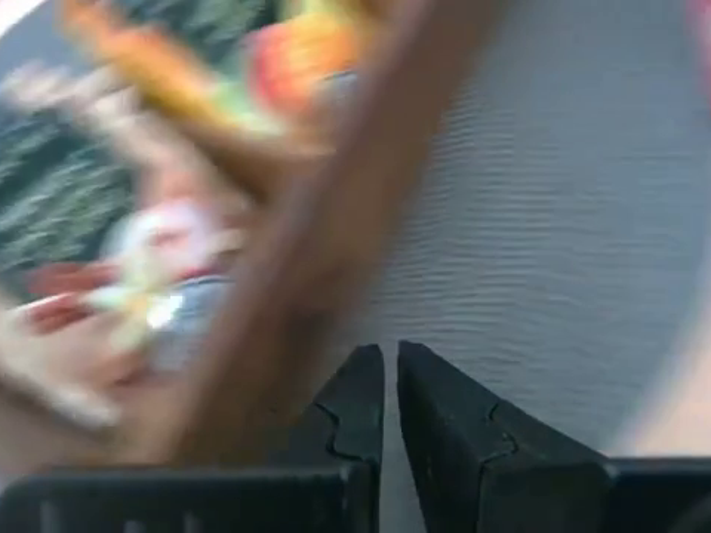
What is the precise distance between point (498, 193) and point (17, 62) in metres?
0.270

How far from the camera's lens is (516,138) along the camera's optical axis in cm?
15.8

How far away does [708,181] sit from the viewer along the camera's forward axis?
13.6 cm

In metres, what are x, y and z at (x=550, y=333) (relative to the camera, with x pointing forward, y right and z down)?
(0.124, 0.050, 0.017)

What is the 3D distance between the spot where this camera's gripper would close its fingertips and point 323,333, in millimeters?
31

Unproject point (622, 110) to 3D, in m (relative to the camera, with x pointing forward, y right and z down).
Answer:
(0.154, 0.085, -0.050)

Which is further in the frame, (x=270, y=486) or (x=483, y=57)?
(x=483, y=57)

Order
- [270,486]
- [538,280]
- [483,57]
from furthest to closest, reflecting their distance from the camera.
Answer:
[483,57], [538,280], [270,486]

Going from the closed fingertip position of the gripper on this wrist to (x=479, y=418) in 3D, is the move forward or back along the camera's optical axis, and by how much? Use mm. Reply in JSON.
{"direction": "back", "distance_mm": 40}

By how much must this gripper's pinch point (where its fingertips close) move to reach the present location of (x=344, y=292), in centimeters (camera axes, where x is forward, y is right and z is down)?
(3.0, -1.0, -1.2)

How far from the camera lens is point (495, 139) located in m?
0.159

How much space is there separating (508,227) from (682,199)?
47 millimetres

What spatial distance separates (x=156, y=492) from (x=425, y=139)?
14.4 centimetres

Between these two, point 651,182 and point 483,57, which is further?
point 483,57

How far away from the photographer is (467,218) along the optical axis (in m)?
0.146

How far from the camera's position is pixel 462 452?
0.065 meters

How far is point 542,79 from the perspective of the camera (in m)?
0.168

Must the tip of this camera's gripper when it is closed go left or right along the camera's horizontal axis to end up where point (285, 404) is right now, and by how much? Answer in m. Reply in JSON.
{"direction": "left", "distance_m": 0.026}

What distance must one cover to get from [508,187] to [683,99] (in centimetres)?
6.2

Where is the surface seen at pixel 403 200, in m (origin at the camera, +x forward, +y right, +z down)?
(0.155, 0.015, -0.021)

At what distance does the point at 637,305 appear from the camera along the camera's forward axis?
0.403 ft

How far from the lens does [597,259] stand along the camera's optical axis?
0.131 meters

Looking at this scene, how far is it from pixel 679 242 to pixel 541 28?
9.8cm

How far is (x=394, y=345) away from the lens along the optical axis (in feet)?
0.429

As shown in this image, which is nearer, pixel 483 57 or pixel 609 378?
pixel 609 378

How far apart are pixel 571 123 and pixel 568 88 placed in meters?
0.016

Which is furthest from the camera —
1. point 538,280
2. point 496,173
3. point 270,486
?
point 496,173
